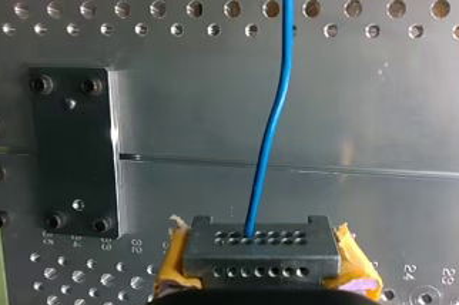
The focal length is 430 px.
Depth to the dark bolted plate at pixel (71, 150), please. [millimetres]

Approx. 251 mm

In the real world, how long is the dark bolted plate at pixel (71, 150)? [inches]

Approx. 3.8 in

